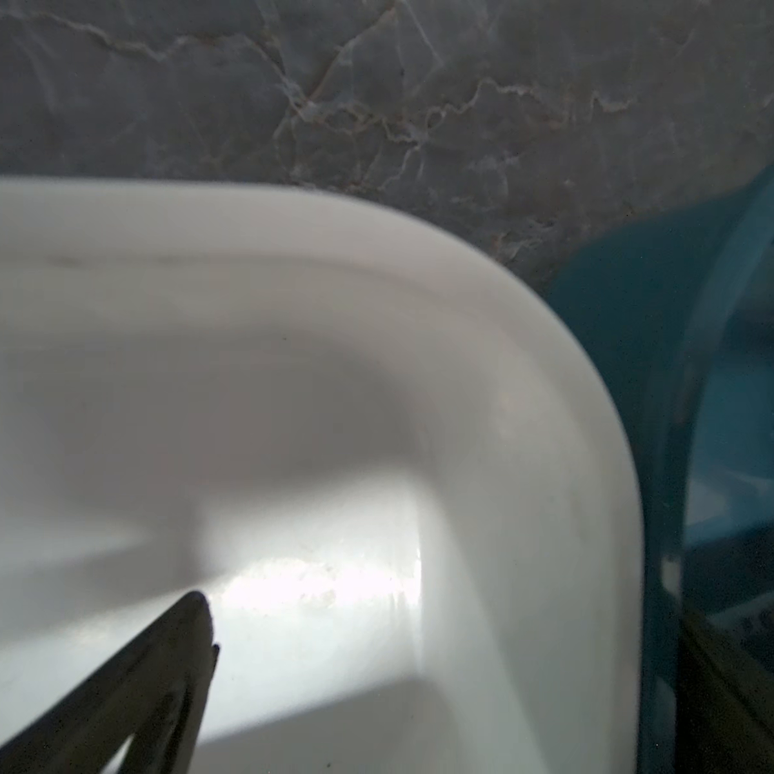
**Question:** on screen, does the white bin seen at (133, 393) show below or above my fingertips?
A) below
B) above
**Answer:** B)

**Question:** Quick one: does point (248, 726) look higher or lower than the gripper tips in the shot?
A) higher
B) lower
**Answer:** B)

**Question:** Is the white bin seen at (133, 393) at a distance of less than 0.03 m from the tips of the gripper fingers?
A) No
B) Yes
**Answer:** A)

